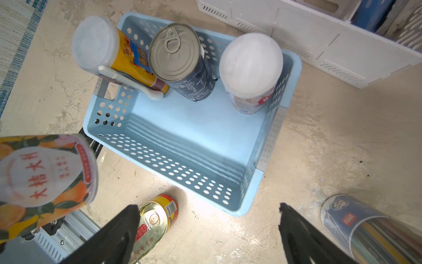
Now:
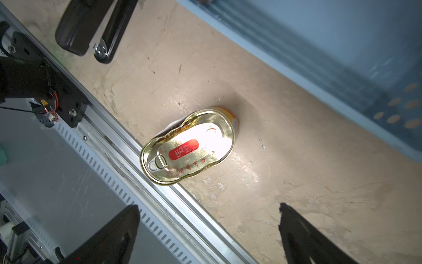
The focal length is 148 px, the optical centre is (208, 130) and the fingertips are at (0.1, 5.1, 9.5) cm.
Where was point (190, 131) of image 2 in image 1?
[140, 219]
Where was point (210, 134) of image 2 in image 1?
[153, 218]
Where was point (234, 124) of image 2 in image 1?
[168, 207]
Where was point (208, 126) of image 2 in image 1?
[151, 213]
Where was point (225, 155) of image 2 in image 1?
[164, 232]
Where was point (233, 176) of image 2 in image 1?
[182, 247]
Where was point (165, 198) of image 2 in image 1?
out of view
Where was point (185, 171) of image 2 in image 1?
[140, 252]
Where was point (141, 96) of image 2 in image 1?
[110, 196]
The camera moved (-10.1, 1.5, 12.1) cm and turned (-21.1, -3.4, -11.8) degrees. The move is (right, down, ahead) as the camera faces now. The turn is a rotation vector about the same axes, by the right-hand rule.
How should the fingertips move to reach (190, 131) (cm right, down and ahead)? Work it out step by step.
Match in image 1: (140, 219)
Lens distortion: small
Corrected for the turn = (140, 219) rotated by (21.1, 3.4, 11.8) degrees = (148, 143)
Parallax in x = 148 - 190 = -42 px
Pixels from centre = 148 - 208 = -60 px
Depth = (focal length * move right - pixels from centre * move ahead) / parallax = (148 * (-10.1) - (-60) * 12.1) / (-42) = (-1494.8 - (-726)) / (-42) = -768.8 / (-42) = 18.3 cm
Right of the camera = (x - centre x) * depth / focal length = (190 - 208) * 18.3 / 148 = -2.2 cm
Down from the camera = (y - centre y) * depth / focal length = (131 - 130) * 18.3 / 148 = 0.1 cm
From the fingertips = (right, down, depth) - fingertips = (-2.2, 0.1, 18.3) - (0.1, 5.1, 9.5) = (-2.3, -5.0, 8.8) cm
If I closed now, would that point be between the fingertips? no
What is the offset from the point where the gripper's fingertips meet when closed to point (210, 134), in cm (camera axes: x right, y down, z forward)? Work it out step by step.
Match in image 1: (153, 218)
Lens distortion: small
Corrected for the turn = (153, 218) rotated by (21.1, 3.4, 11.8) degrees = (159, 144)
Parallax in x = 159 - 210 = -51 px
Pixels from centre = 159 - 208 = -49 px
Depth = (focal length * move right - pixels from centre * move ahead) / parallax = (148 * (-10.1) - (-49) * 12.1) / (-51) = (-1494.8 - (-592.9)) / (-51) = -901.9 / (-51) = 17.7 cm
Right of the camera = (x - centre x) * depth / focal length = (210 - 208) * 17.7 / 148 = 0.2 cm
Down from the camera = (y - centre y) * depth / focal length = (134 - 130) * 17.7 / 148 = 0.5 cm
From the fingertips = (right, down, depth) - fingertips = (0.2, 0.5, 17.7) - (0.1, 5.1, 9.5) = (0.1, -4.6, 8.2) cm
If I closed now, would that point be between the fingertips? no
